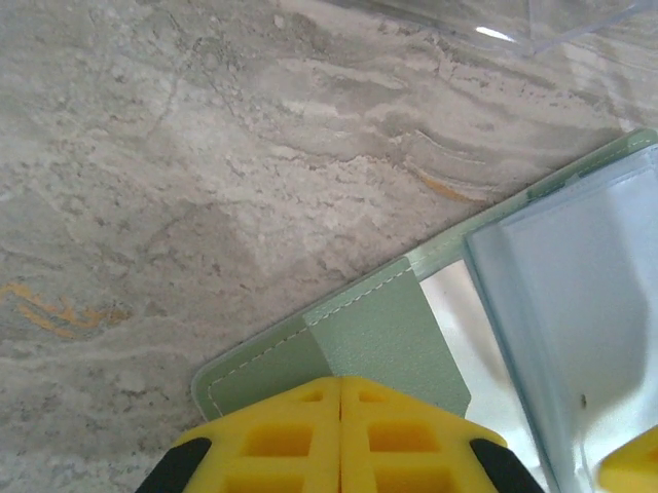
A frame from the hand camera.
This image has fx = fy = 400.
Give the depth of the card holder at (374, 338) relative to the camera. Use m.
0.099 metres.
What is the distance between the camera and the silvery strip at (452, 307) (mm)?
The camera is 108 millimetres from the silvery strip at (452, 307).
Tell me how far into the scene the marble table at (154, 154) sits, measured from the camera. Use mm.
It's 83 millimetres away.
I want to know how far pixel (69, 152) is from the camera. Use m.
Close to 0.078 metres.
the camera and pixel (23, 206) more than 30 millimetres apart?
Yes.
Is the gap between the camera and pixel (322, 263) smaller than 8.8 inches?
Yes.
